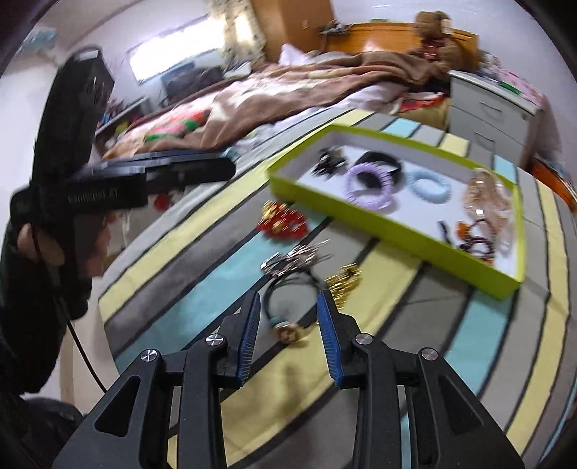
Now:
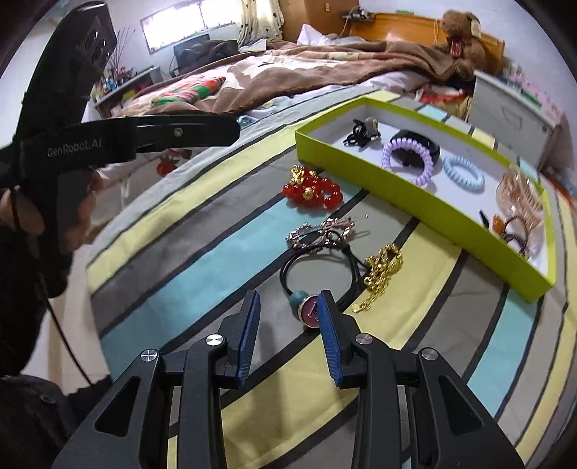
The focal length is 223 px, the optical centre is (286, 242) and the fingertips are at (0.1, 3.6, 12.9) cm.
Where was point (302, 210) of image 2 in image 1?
[273, 242]
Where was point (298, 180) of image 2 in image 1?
[269, 216]
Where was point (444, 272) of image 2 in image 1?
[402, 284]
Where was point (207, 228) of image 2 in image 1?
[198, 263]
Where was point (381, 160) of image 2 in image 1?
[345, 185]
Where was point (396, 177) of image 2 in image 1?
[354, 204]
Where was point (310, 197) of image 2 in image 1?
[277, 231]
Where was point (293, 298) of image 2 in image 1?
[271, 319]
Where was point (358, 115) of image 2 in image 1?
[327, 142]
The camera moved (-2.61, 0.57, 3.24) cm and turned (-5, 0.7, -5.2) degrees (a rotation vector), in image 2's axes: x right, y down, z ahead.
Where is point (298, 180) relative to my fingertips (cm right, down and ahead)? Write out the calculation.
In image 1: (269, 216)
Lens distortion: small
Corrected for the turn = (269, 216) rotated by (5, -0.7, 5.2) degrees = (269, 194)
Disparity in x = 269 - 298 = -29 px
Pixels from centre = 269 - 286 = -17 px
Depth = (focal length × move right - pixels from centre × move ahead) / disparity = (223 × (-2.61) - (-17) × 3.24) / (-29) = (-582.03 - (-55.08)) / (-29) = -526.95 / (-29) = 18.2 cm
Right of the camera = (x - centre x) × depth / focal length = (298 - 286) × 18.2 / 223 = 1.0 cm
Down from the camera = (y - centre y) × depth / focal length = (180 - 242) × 18.2 / 223 = -5.1 cm
Offset = (right, down, depth) - fingertips = (1.0, -5.1, 18.2) - (0.1, 3.6, 12.9) = (0.9, -8.7, 5.3) cm
If I closed now, would that point be between the fingertips? no
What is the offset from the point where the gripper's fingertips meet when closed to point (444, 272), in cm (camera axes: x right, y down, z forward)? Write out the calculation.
In image 1: (402, 284)
Lens distortion: too large to triangulate
Estimated depth ≈ 13.2 cm
Right of the camera ≈ 11.5 cm
Down from the camera ≈ 2.2 cm
Offset = (right, down, depth) - fingertips = (11.5, 2.2, 13.2) - (0.1, 3.6, 12.9) = (11.4, -1.4, 0.3) cm
If I closed now, would that point be between the fingertips? no
